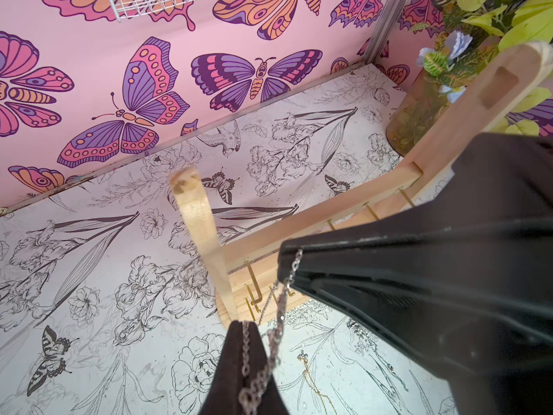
Prompt: Please determine whether point 168,326 is closer to the camera than the top crossbar near 319,213. (Y/N)
Response: N

Prompt: Which is closest to the camera between point 106,350 and point 418,102?
Response: point 106,350

Prompt: Who's farther from the camera here, point 233,199 or point 263,371?
Response: point 233,199

Prompt: Check whether the distance from the camera to point 314,389 is below 800mm. (Y/N)
Response: Y

Prompt: Need depth of point 363,100 from the camera.
Response: 668mm

Prompt: Judging from the image, how far is point 233,199 from the top crossbar near 319,213?
Response: 319mm

